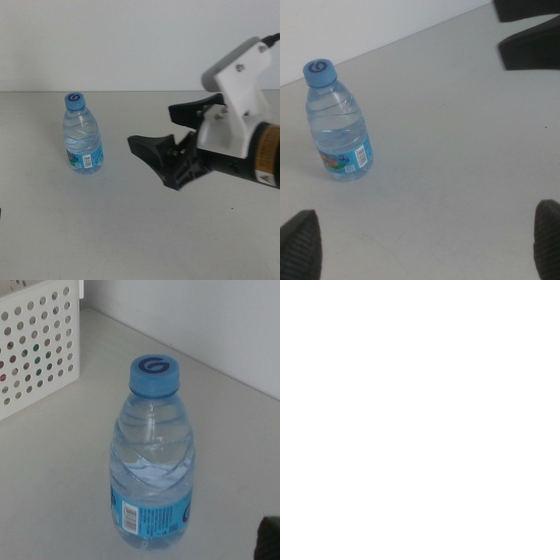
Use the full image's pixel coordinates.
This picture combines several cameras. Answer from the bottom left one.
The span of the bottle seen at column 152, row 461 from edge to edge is 6 cm.
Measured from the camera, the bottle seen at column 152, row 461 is 31 cm away.
